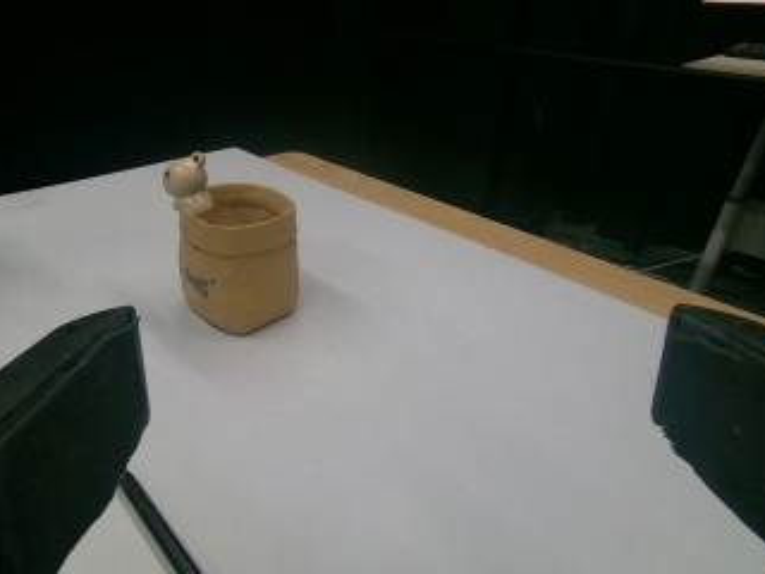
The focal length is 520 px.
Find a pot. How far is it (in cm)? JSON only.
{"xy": [240, 257], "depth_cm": 31.2}
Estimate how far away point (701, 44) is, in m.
1.438
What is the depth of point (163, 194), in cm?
54.7
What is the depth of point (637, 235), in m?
1.931
